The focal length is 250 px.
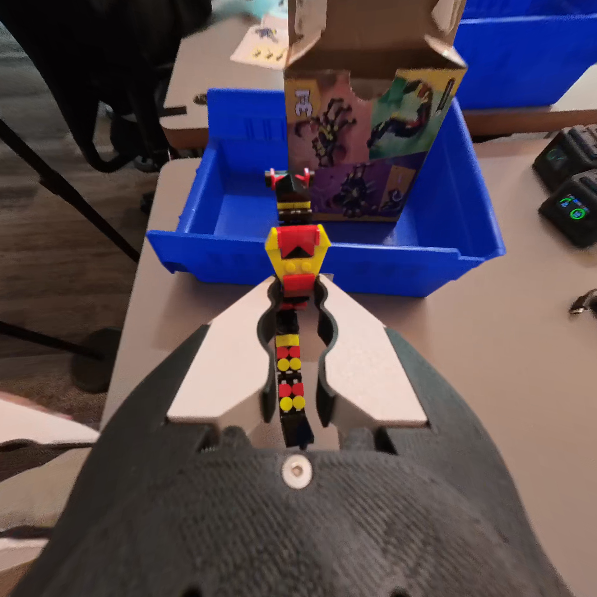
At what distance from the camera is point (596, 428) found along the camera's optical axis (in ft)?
0.752

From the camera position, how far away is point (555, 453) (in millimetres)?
221

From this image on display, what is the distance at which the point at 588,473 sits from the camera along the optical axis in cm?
21.5

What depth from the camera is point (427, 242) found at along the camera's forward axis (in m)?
0.293

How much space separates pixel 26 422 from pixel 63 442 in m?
0.024

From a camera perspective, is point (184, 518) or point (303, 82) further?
point (303, 82)

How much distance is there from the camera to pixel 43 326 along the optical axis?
101.8 cm

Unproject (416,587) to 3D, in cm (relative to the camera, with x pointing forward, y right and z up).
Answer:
(3.7, 1.8, -4.3)

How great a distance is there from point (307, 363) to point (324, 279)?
15.2 cm

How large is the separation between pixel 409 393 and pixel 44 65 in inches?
34.54

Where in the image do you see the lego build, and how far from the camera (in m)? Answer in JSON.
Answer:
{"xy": [296, 255], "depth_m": 0.122}

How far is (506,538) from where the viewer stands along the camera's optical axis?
1.75 inches

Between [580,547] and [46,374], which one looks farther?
[46,374]

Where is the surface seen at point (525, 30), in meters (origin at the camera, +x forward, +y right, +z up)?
(0.303, 0.274, 0.325)

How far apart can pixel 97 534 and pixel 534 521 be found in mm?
307

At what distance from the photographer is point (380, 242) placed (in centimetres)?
31.7

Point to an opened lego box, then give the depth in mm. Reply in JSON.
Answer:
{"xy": [362, 145], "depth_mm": 241}

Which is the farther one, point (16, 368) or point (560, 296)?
point (16, 368)

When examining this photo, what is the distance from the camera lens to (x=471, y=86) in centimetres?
36.2
